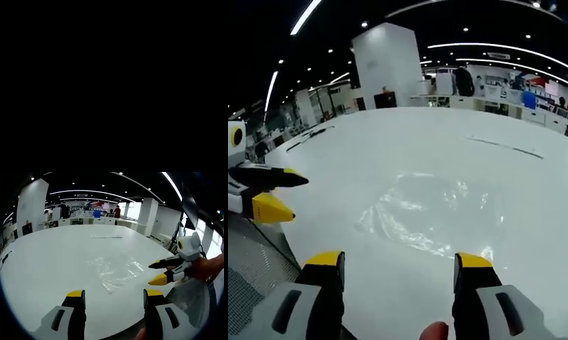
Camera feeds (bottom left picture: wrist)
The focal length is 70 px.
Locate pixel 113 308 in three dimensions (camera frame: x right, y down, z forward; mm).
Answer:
(-3, 145, 169)

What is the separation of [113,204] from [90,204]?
212.7cm

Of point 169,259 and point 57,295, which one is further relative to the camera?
point 169,259

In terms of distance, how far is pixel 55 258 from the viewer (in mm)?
288

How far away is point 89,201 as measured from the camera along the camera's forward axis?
5.079m

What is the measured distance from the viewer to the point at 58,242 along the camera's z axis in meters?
0.424

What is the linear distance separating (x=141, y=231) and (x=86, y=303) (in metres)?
4.040

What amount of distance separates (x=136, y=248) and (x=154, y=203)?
4510mm

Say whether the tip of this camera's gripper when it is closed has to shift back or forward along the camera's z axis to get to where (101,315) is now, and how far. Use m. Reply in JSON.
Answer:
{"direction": "forward", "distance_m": 0.021}

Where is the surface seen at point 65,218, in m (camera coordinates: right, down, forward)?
(-1.435, -1.106, 1.653)

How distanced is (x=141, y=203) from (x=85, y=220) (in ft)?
13.621

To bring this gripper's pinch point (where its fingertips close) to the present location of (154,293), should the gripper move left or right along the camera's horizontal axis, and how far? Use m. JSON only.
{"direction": "right", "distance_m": 0.060}

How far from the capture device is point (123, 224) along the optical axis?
3112 mm

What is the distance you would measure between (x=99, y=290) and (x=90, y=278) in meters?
0.056

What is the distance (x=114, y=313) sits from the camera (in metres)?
0.156

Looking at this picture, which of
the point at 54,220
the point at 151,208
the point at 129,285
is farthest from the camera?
the point at 151,208

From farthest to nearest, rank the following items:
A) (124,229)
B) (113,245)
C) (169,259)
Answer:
(124,229), (113,245), (169,259)

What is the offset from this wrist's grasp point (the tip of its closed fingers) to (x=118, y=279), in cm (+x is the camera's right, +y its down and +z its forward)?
(1.9, 3.6, 14.1)

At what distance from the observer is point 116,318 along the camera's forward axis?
0.470ft

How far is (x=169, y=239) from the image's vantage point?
1.782m

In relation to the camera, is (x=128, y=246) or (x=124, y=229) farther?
(x=124, y=229)

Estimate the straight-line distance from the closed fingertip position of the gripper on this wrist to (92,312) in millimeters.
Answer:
115

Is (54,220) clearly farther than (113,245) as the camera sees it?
Yes

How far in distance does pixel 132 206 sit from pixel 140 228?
10.108ft

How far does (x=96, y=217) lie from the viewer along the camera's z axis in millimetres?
2250

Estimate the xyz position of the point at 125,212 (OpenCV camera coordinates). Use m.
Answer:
(0.988, -3.898, 5.663)

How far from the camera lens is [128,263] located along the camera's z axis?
0.361 m
